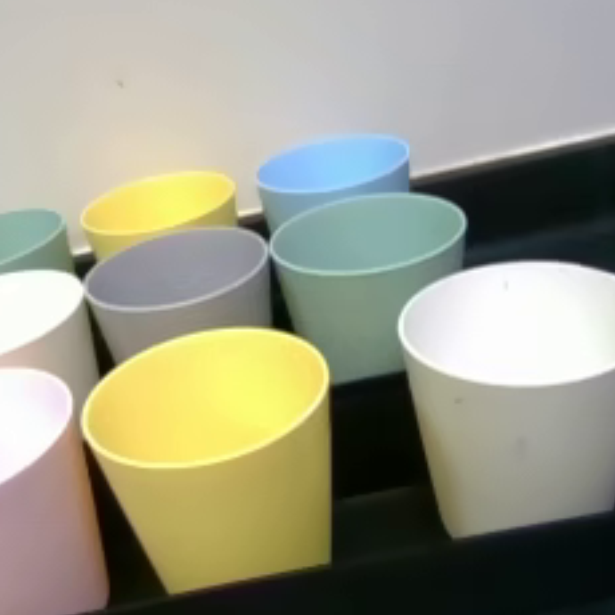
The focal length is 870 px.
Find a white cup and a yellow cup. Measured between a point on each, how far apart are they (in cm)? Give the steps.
White cup: pixel (525, 332), depth ~ 29.5 cm
Yellow cup: pixel (204, 413), depth ~ 30.5 cm
Offset in the image plane ~ 11.3 cm
Depth offset = 30.5 - 29.5 = 1.0 cm
Straight-line distance = sqrt(offset in the image plane**2 + depth offset**2) = sqrt(11.3**2 + 1.0**2) = 11.3 cm
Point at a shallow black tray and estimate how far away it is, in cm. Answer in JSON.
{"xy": [407, 581], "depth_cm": 26.8}
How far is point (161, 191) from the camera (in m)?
0.476
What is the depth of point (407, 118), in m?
0.492
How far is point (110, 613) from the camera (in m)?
0.263
